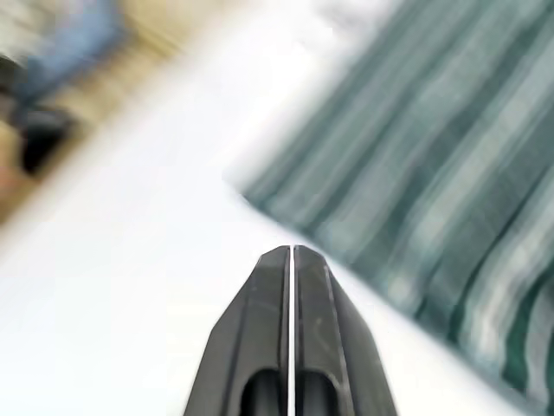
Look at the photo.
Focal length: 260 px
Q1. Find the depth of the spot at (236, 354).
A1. 2.3 inches

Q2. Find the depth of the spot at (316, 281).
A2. 2.8 inches

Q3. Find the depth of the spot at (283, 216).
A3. 7.8 inches

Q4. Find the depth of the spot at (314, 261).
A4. 3.1 inches

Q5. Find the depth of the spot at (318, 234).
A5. 7.1 inches

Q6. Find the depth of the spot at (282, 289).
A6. 2.7 inches

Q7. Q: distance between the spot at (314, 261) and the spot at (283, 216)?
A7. 4.8 inches

